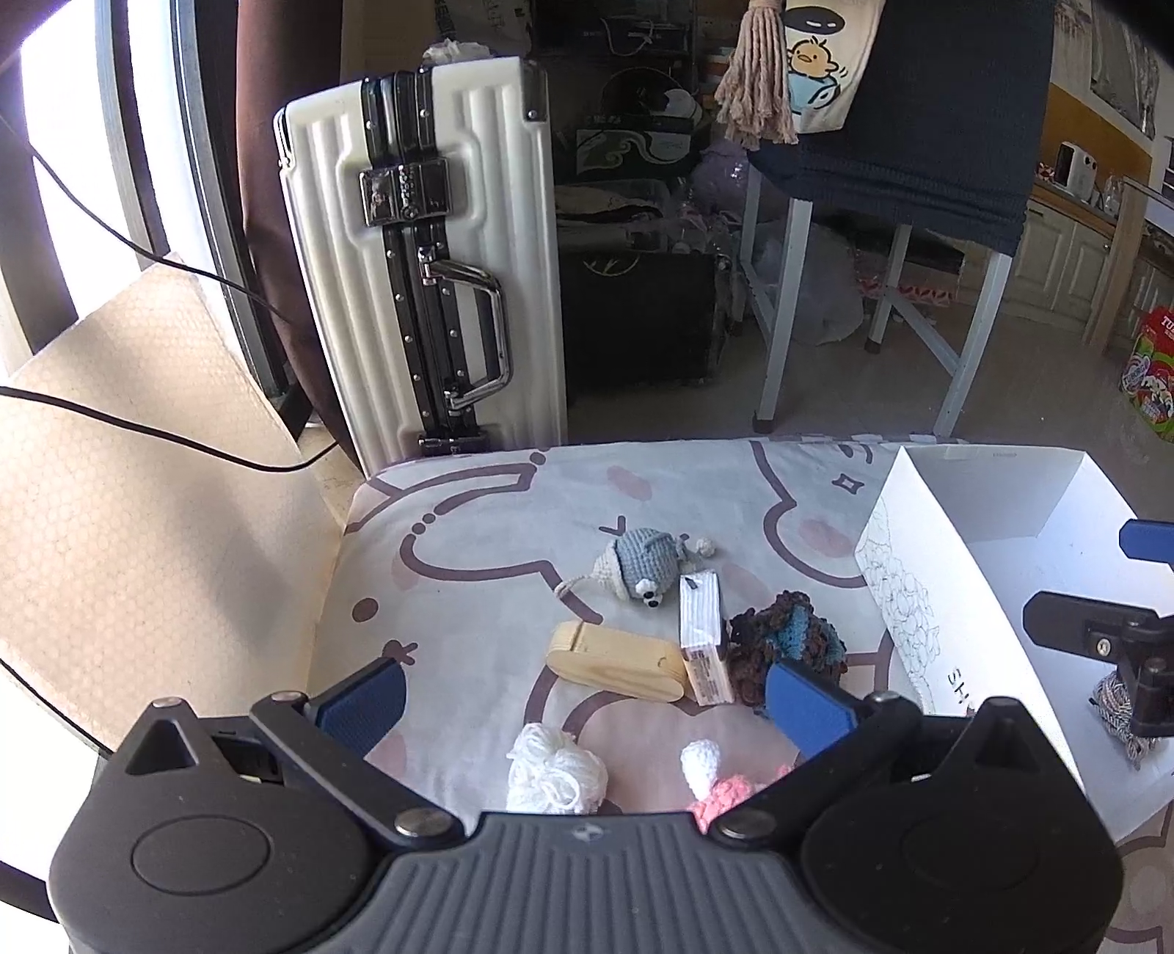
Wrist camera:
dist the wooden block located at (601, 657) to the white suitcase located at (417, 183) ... 37.5 centimetres
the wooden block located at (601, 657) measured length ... 8.8 centimetres
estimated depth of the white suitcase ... 34.7 centimetres
